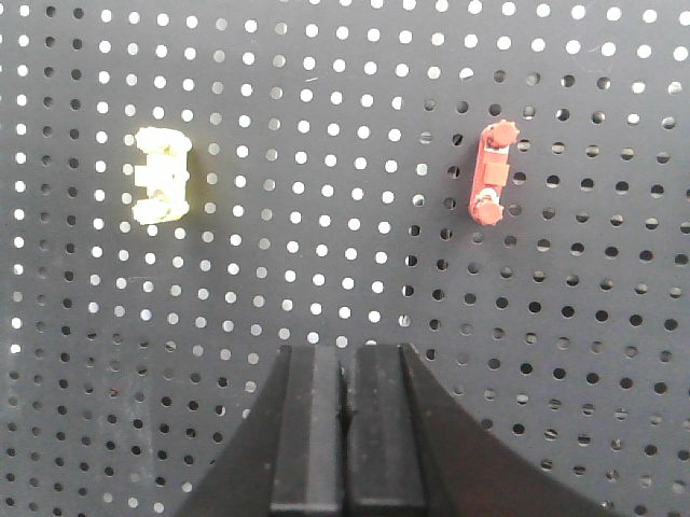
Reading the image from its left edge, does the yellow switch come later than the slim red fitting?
no
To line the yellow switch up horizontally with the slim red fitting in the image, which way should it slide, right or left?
right
